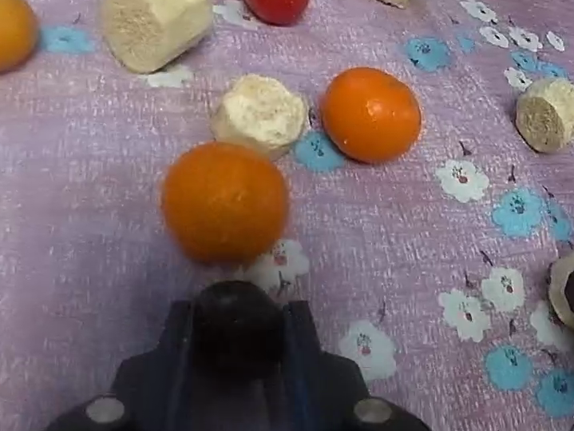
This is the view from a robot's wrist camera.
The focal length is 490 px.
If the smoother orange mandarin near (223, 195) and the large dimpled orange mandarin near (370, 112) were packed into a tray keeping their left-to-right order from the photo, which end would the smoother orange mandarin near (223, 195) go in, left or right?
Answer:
left
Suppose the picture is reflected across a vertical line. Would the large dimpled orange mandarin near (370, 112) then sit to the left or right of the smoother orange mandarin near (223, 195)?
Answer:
left
